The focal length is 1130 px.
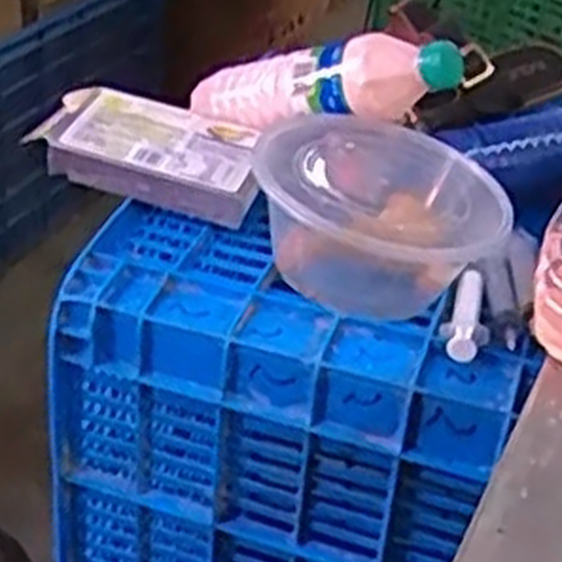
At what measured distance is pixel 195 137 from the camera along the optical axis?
33.17 inches

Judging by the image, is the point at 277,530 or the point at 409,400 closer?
the point at 409,400

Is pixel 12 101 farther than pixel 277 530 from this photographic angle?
Yes

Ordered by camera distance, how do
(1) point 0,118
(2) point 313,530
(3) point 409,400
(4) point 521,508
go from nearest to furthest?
(4) point 521,508 → (3) point 409,400 → (2) point 313,530 → (1) point 0,118

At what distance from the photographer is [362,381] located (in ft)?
2.300

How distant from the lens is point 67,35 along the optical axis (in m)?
1.873

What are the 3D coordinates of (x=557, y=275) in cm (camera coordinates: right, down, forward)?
(12.9, -0.3, 53.0)

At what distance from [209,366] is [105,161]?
186mm

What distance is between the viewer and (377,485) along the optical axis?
0.735 m

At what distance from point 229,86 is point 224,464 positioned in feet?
0.985

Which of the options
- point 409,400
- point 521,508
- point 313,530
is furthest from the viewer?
point 313,530

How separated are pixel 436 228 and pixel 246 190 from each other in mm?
145

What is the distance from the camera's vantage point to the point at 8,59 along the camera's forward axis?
5.854ft

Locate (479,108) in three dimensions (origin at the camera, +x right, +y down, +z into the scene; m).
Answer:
(0.156, -0.135, 0.885)

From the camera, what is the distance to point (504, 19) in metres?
1.751

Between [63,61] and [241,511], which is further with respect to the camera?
[63,61]

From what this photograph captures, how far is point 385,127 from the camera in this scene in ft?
2.720

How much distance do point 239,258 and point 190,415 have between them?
0.382 ft

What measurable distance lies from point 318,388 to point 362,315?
6.0 cm

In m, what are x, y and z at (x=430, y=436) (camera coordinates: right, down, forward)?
(0.092, 0.096, 0.705)

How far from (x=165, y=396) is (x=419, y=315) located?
17.9 centimetres

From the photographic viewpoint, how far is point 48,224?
193.1 centimetres

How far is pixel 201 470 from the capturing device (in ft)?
2.582
